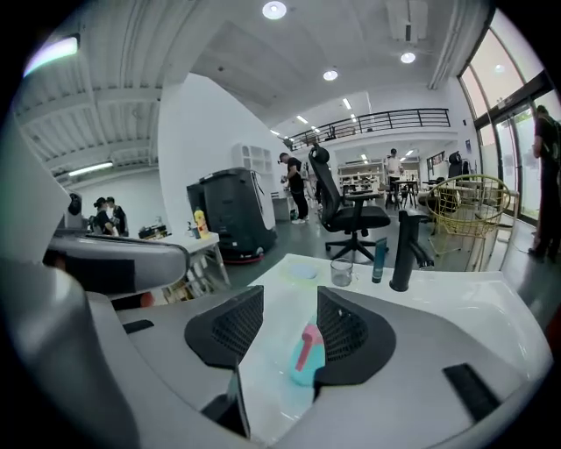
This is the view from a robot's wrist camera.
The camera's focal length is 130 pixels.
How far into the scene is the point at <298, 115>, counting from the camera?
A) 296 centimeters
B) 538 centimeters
B)
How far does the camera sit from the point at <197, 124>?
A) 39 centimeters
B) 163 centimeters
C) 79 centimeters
B)
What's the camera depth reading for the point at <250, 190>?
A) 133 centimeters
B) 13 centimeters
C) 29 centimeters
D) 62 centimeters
A)
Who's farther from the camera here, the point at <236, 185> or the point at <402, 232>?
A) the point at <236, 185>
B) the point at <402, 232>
A)
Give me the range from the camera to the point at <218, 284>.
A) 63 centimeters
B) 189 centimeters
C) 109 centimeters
C)
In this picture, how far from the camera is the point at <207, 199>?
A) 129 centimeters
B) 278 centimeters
A)
